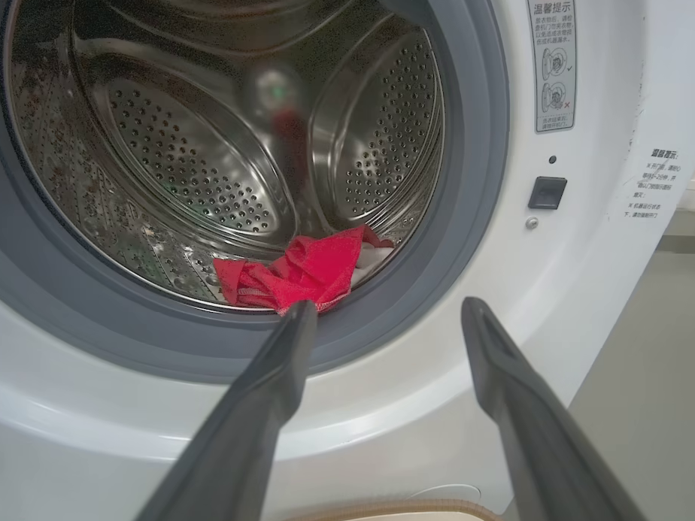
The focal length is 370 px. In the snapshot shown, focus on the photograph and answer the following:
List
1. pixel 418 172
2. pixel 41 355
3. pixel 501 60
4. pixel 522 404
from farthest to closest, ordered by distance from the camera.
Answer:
pixel 418 172 → pixel 41 355 → pixel 501 60 → pixel 522 404

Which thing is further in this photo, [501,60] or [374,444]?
[374,444]

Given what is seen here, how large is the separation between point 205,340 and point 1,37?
0.24 m

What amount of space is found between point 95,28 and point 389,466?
635 millimetres

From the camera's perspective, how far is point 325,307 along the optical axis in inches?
12.52

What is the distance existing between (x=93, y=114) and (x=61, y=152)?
104 millimetres

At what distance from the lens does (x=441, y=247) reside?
25.4 centimetres

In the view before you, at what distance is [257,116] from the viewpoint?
554mm

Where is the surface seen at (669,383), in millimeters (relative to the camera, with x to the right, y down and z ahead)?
(707, 271, 706)

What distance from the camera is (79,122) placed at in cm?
52.0

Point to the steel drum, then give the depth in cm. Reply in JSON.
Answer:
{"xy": [207, 174], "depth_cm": 60.0}

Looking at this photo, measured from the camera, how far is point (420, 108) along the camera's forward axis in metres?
0.54

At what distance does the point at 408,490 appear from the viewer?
0.39 meters

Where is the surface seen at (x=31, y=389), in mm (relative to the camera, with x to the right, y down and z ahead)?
(-237, 97, 287)

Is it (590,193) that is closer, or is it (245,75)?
(590,193)

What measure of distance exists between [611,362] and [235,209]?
85.6 centimetres

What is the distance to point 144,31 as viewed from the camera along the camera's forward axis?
19.62 inches

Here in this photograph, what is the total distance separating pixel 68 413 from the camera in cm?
29.9
